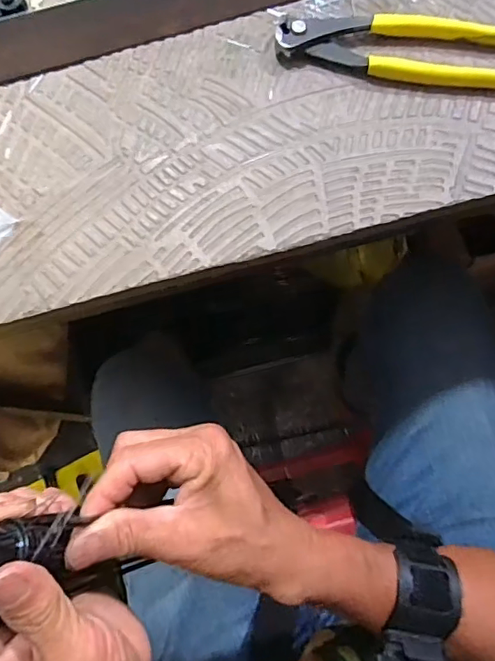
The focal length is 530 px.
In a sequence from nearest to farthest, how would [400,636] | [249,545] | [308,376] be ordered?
1. [249,545]
2. [400,636]
3. [308,376]

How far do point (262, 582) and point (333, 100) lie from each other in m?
0.285

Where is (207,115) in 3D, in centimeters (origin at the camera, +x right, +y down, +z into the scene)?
(-2.7, -14.2, 34.1)

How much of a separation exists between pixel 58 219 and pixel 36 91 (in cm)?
9.8

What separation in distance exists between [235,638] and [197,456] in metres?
0.254

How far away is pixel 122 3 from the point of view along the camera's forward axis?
1.118 feet

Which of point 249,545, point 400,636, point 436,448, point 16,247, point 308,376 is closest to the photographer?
point 249,545

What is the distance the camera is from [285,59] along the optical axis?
347 millimetres

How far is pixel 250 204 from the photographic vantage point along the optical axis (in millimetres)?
325

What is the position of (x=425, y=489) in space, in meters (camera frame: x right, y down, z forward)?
(0.160, 0.141, 0.490)

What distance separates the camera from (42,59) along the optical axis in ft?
1.154

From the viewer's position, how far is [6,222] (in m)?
0.331

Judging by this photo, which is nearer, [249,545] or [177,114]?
[249,545]

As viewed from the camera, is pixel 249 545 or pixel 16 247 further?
pixel 16 247

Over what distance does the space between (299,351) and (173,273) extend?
0.804 metres

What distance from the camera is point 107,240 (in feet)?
1.065

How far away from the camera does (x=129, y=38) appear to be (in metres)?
0.353

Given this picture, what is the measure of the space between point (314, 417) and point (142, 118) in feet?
2.745

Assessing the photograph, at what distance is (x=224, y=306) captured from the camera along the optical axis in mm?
1097

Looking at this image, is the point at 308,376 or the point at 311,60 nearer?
the point at 311,60

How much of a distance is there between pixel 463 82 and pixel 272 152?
0.128m

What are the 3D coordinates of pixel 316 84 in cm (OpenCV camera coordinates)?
(4.6, -16.4, 34.2)

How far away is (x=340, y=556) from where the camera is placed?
28.6cm
